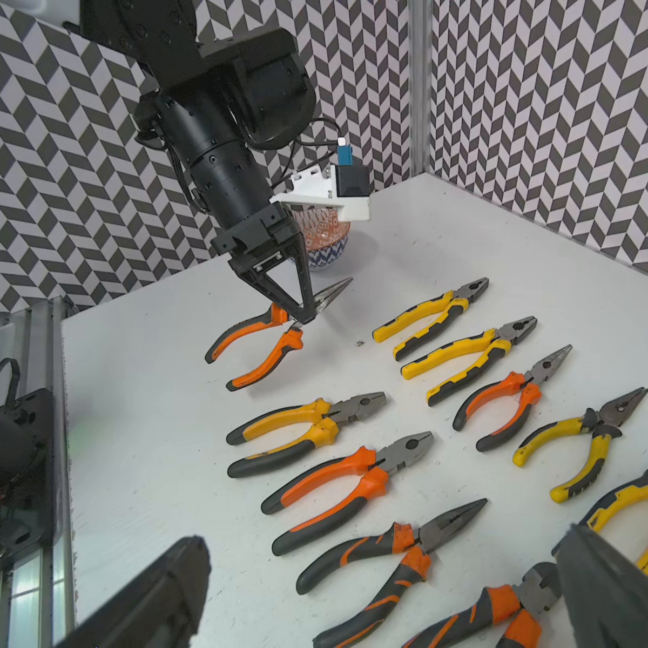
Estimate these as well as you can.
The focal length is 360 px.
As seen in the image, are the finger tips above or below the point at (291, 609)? The finger tips appear above the point at (291, 609) in the image.
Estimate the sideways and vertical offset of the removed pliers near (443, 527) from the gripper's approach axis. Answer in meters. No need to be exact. It's 0.07 m right and 0.17 m down.
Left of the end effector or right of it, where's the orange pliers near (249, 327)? From what I can see, left.
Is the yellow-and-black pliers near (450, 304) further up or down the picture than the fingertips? In the picture, the yellow-and-black pliers near (450, 304) appears further up.
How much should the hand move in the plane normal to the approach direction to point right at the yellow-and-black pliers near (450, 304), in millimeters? Shift 117 mm right and 86 mm down.
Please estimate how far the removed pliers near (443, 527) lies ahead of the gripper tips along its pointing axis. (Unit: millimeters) The removed pliers near (443, 527): 133 mm.
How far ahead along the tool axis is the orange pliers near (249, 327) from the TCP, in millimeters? 281 mm ahead.
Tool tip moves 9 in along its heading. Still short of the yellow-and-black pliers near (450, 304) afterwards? Yes
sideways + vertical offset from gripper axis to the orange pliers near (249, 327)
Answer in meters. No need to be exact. Move 0.12 m left and 0.07 m down.
